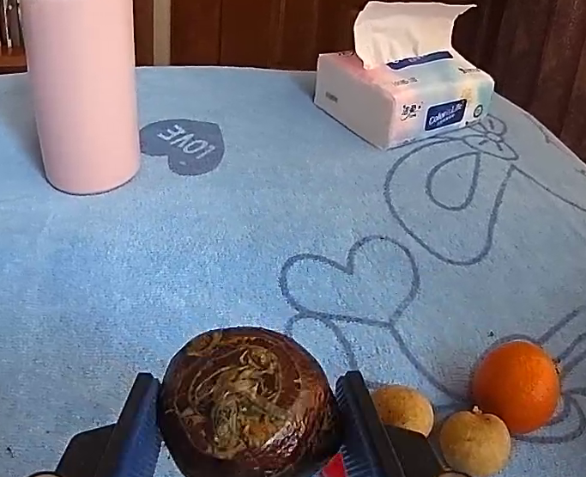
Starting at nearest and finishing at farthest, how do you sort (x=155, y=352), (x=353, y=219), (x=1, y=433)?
(x=1, y=433)
(x=155, y=352)
(x=353, y=219)

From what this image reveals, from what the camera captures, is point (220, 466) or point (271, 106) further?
point (271, 106)

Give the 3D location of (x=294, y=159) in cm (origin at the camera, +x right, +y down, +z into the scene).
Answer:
(0.1, -5.3, 35.3)

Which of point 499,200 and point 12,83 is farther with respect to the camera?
point 12,83

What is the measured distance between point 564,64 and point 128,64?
0.828 m

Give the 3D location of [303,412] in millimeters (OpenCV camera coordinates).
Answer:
(2, 36, 105)

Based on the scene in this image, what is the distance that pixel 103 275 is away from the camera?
0.247 m

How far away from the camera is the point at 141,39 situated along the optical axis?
3.786 ft

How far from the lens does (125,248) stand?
264 millimetres

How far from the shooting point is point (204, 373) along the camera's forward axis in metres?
0.110

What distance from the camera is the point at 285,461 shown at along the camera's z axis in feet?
0.332

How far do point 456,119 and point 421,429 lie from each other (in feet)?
0.984

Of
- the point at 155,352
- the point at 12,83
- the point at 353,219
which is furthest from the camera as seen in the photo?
the point at 12,83

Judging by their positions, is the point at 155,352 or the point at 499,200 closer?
the point at 155,352

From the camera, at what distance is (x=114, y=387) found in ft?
0.656

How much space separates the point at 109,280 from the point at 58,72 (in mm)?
117

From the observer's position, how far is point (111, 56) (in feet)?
0.871

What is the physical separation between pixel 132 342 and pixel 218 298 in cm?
4.7

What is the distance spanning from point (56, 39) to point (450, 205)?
253 mm

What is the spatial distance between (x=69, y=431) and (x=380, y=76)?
12.22 inches

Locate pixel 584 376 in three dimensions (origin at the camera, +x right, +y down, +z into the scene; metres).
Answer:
(0.148, 0.068, 0.231)

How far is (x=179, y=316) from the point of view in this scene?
23.5cm

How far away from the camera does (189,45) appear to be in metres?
1.244
